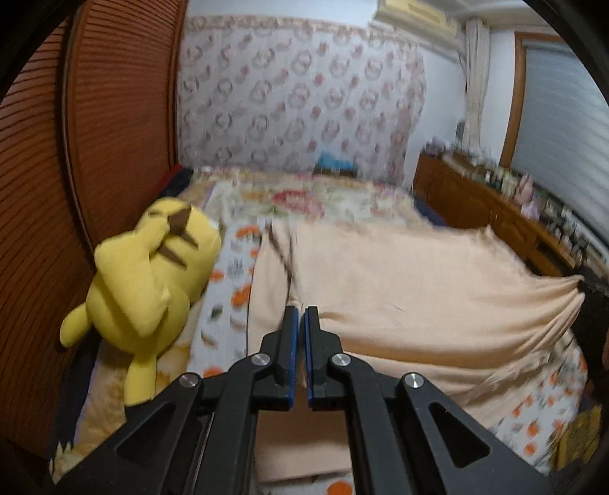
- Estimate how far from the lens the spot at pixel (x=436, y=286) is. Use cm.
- I'd say 28.1 cm.
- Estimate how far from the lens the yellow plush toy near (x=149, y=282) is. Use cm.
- I'd say 33.8 cm.
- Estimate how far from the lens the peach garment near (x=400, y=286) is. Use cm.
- I'd say 27.4 cm.
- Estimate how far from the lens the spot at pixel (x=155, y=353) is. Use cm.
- I'd say 36.0 cm.
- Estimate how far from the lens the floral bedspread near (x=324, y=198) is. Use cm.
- I'd say 119.2 cm.
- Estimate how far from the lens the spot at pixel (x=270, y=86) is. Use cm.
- I'd say 156.7 cm.
